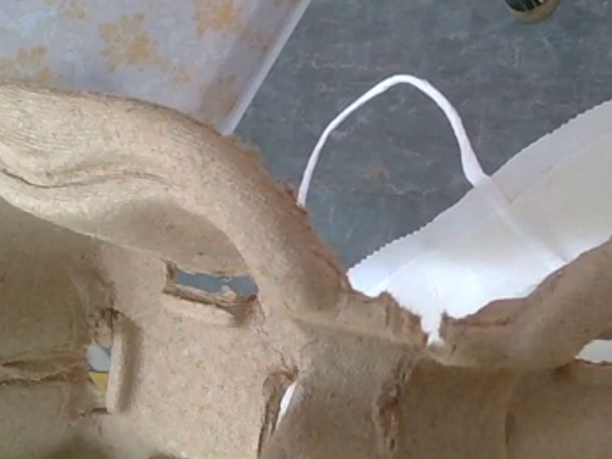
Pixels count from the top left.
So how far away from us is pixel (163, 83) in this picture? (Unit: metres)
around 0.687 metres
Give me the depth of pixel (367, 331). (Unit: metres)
around 0.077 metres
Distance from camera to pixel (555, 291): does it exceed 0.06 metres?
yes
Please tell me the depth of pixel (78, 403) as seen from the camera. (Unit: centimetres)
around 13.5 centimetres
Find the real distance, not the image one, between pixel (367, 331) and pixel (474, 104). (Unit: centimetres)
around 46.7 centimetres
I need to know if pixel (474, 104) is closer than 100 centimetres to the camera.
yes
